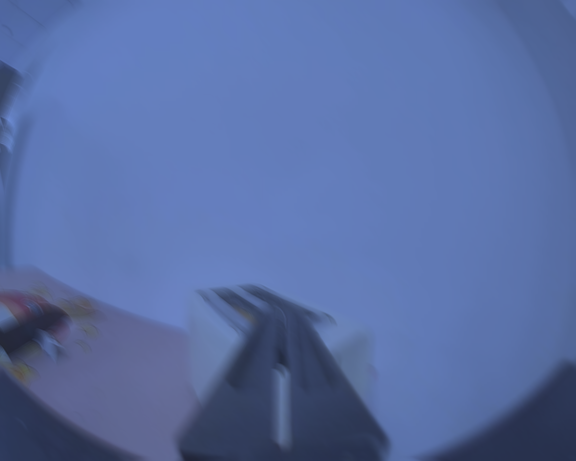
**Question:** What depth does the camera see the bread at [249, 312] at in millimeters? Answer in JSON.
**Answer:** {"answer_mm": 222}

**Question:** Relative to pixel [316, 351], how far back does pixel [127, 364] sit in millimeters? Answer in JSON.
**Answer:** {"answer_mm": 202}

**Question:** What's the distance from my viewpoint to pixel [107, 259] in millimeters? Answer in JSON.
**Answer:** {"answer_mm": 461}

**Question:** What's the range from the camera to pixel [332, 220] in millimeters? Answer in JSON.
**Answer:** {"answer_mm": 401}

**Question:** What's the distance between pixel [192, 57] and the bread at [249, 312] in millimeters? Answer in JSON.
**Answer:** {"answer_mm": 665}

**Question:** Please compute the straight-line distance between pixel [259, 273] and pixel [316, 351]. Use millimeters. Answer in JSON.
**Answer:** {"answer_mm": 355}

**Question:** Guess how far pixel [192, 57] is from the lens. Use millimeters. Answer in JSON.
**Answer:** {"answer_mm": 438}

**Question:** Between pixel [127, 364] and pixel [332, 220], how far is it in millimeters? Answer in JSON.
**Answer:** {"answer_mm": 459}

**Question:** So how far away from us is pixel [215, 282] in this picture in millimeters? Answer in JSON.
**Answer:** {"answer_mm": 424}

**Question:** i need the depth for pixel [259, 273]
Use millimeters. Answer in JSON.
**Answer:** {"answer_mm": 414}

